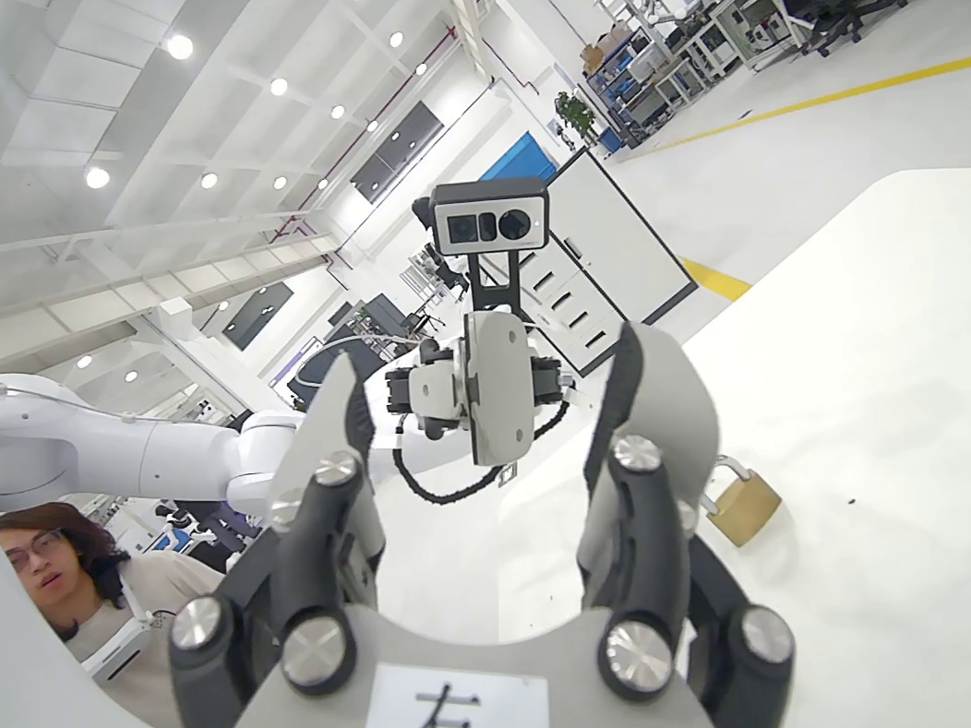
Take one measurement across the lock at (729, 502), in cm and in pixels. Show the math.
Actual span ≈ 4.2 cm
Edge pixels: (711, 521), (758, 475)
Span in pixels = √((758 - 711)² + (521 - 475)²) = 66 px
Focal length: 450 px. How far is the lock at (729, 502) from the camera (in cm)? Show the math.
Distance from the camera = focal length · actual span / span in pixels = 450 · 4.2 / 66 = 28.6 cm
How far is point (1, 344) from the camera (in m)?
3.358
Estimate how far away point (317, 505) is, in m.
0.080
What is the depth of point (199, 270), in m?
5.143
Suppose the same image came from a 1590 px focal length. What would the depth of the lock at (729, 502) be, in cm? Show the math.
Distance from the camera = focal length · actual span / span in pixels = 1590 · 4.2 / 66 = 101.2 cm
